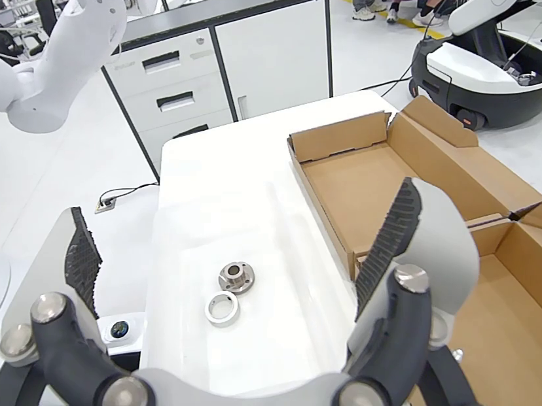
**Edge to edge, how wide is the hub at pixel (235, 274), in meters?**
0.051 meters

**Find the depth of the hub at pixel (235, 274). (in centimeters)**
48.4 centimeters

